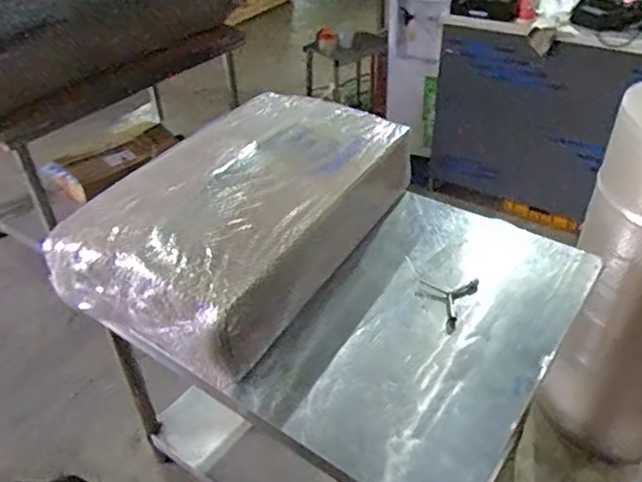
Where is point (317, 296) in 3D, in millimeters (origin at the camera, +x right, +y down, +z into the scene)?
(-7, 123, 1257)

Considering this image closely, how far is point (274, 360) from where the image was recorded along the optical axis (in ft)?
3.58

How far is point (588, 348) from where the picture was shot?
167.0 cm

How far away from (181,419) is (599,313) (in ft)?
4.37

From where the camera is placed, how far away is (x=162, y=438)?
1725 mm

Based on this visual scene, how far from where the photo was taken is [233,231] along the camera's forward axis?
3.473 ft

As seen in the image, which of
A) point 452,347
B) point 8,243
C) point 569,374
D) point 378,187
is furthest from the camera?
point 8,243

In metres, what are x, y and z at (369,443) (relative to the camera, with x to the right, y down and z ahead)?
(0.083, 0.346, 0.974)

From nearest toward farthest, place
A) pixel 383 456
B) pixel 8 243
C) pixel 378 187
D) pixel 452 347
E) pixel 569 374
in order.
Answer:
pixel 383 456 < pixel 452 347 < pixel 378 187 < pixel 569 374 < pixel 8 243

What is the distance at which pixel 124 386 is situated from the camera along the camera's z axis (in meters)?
1.99

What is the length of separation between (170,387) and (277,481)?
1.554 ft

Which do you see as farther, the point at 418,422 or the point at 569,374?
the point at 569,374

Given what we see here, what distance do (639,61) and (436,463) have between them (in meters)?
1.83

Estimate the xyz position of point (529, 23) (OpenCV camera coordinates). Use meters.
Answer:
(0.813, -0.847, 2.225)

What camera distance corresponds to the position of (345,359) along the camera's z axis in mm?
1063

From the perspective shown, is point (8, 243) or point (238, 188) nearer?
point (238, 188)

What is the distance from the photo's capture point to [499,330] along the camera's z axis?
113.7 centimetres

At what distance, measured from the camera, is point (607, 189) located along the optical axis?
1.48 metres

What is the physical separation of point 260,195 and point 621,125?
0.88 metres

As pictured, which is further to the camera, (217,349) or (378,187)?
(378,187)

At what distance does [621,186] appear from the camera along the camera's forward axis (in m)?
1.45

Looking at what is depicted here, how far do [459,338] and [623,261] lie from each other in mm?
658

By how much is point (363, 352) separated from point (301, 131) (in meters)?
0.55
